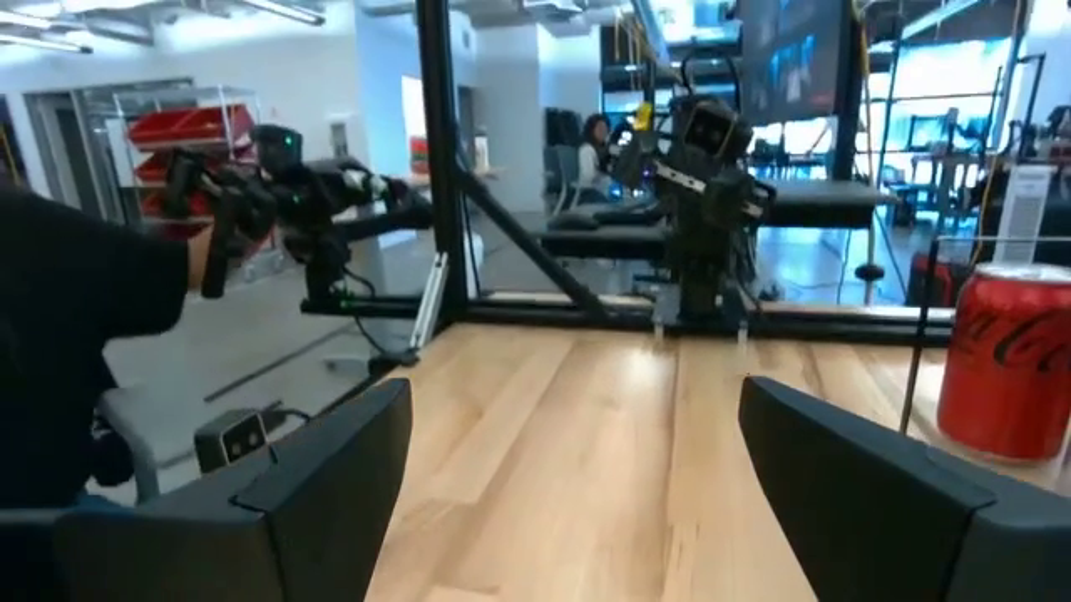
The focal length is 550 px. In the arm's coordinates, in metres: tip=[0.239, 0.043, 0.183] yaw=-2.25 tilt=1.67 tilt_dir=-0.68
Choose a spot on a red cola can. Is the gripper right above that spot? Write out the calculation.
Red cola can: pixel (1006, 387)
Going straight down, the gripper lands: below the image
Offset right in the image ~ 0.286 m
Offset up in the image ~ 0.214 m
Image right, in the arm's axes = (cos(yaw), sin(yaw)) = (cos(-2.25), sin(-2.25)) = (-0.628, -0.778)
Image up, in the arm's axes = (-sin(yaw), cos(yaw)) = (0.778, -0.628)
Move = offset right * image right + offset up * image up = 0.286 * (-0.628, -0.778) + 0.214 * (0.778, -0.628) = (-0.013, -0.357) m
New position = tip + move = (0.239, 0.043) + (-0.013, -0.357) = (0.226, -0.314) m
Length of the move = sqrt((-0.013)**2 + (-0.357)**2) = 0.357 m
Lined up (within 0.02 m)? 0.357 >= 0.02, so no
